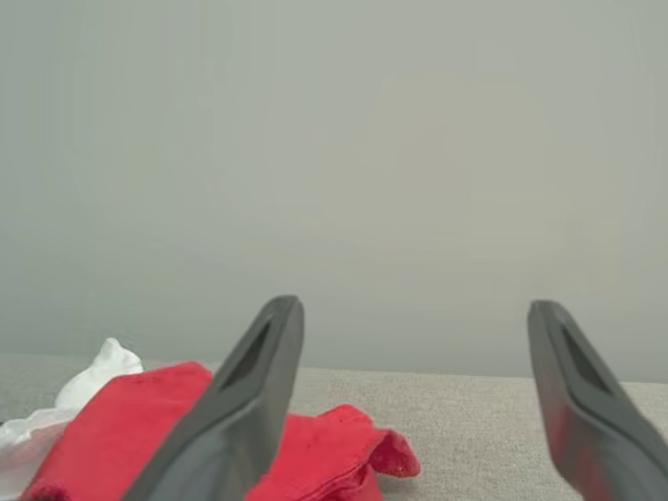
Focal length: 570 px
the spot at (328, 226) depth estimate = 62.5 cm.
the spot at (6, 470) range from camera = 21.9 cm.
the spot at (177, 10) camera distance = 57.8 cm.
